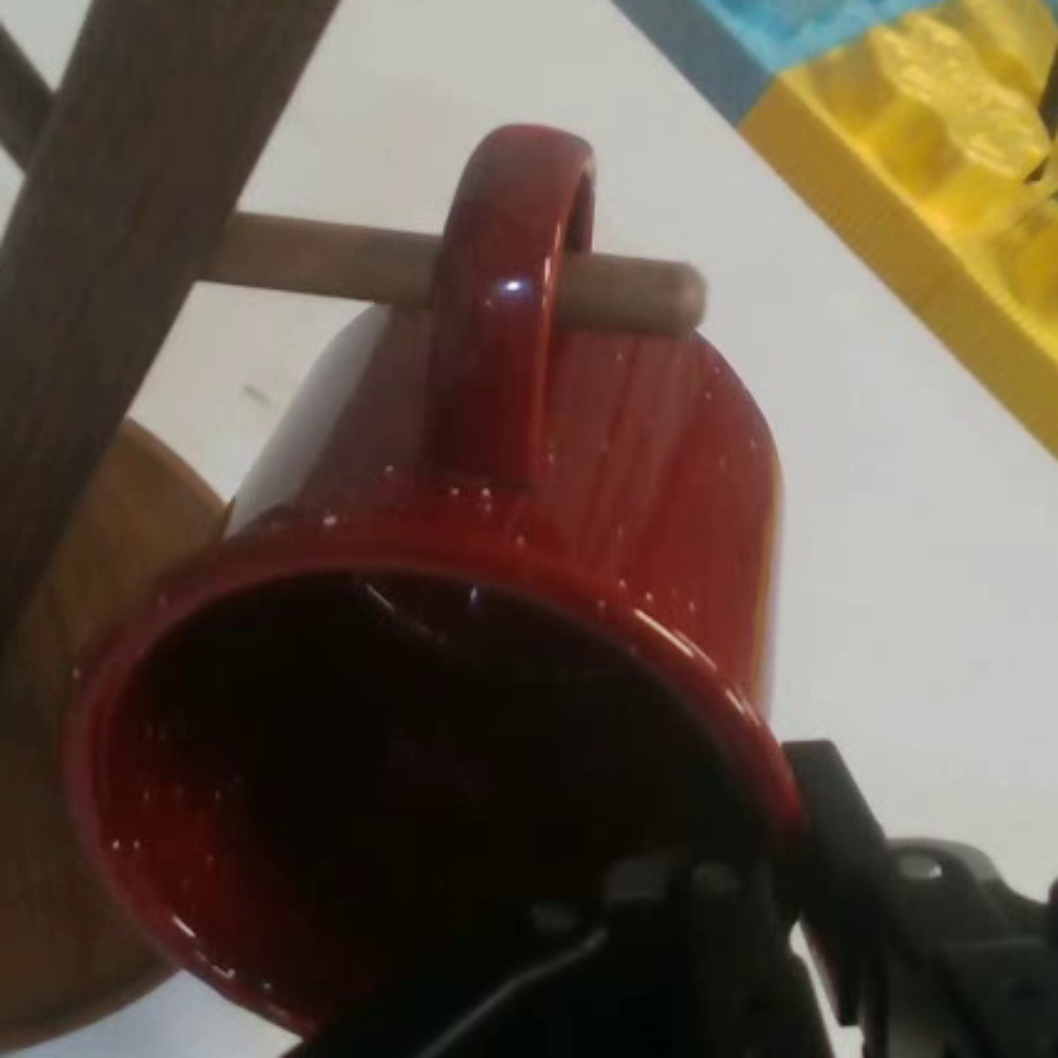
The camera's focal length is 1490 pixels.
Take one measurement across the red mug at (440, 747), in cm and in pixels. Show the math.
True span ≈ 10.3 cm
Edges: (247, 1004), (728, 367)
Span in pixels = √((728 - 247)² + (1004 - 367)²) = 798 px
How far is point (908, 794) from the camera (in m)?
0.417
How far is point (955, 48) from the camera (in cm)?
85.3
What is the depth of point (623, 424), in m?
0.173
